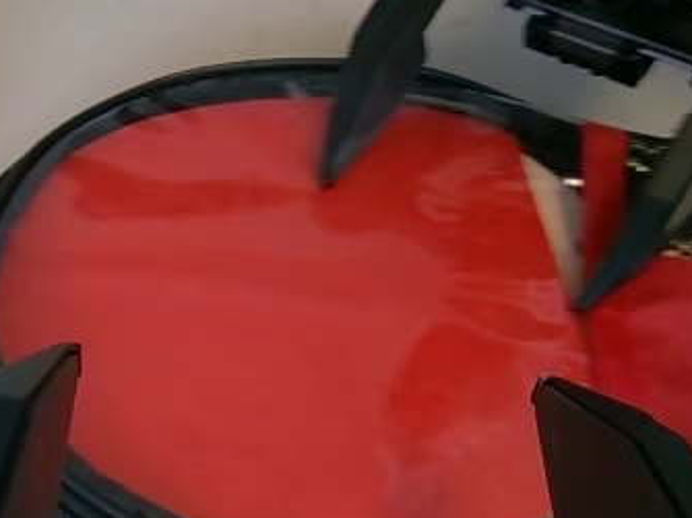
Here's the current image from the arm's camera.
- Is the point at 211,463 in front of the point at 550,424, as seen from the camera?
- No
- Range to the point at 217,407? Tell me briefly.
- Estimated at 0.193 m.
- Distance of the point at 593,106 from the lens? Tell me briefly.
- Depth: 0.318 m.
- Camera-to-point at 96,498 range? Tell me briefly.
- Approximately 0.168 m.
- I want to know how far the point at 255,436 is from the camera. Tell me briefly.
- 0.188 m, roughly.
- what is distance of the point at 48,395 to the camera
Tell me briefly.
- The point at 48,395 sits about 0.098 m away.
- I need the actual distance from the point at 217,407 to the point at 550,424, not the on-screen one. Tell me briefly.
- Somewhere around 0.094 m.
